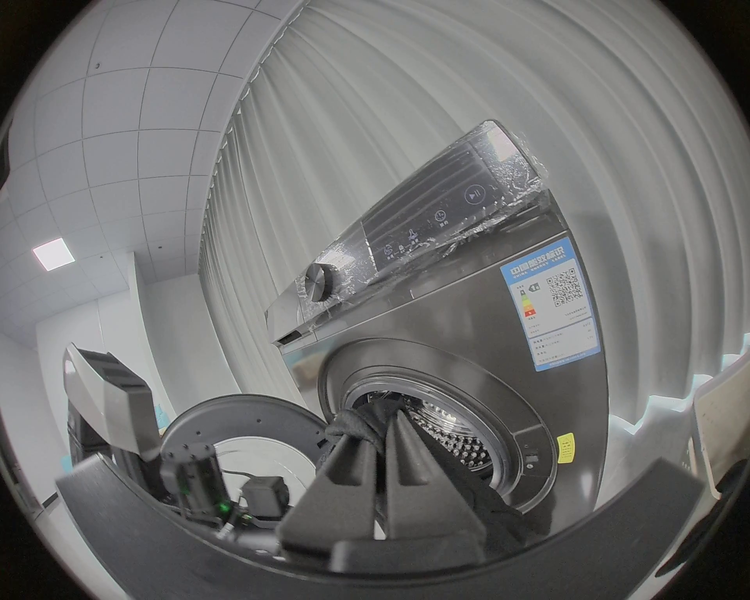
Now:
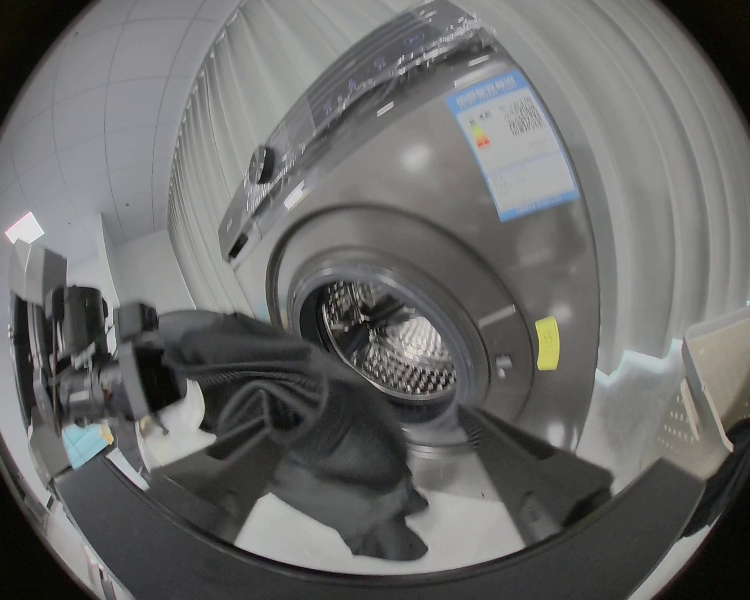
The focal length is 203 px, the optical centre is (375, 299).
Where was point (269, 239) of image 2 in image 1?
[324, 345]
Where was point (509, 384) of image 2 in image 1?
[535, 471]
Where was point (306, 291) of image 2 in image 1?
[359, 392]
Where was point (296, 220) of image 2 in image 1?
[353, 340]
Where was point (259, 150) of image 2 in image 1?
[315, 267]
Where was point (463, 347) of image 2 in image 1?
[499, 449]
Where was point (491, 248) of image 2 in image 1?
[526, 389]
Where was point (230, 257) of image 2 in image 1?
[279, 342]
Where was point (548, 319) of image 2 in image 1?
[567, 435]
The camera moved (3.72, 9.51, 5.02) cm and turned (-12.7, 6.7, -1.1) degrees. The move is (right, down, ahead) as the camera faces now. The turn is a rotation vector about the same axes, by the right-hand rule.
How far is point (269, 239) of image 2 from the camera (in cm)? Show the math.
In image 1: (324, 345)
Lens distortion: too large to triangulate
Depth ~ 29.1 cm
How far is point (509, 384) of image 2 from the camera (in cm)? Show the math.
In image 1: (535, 471)
Lens distortion: too large to triangulate
Depth ~ 19.2 cm
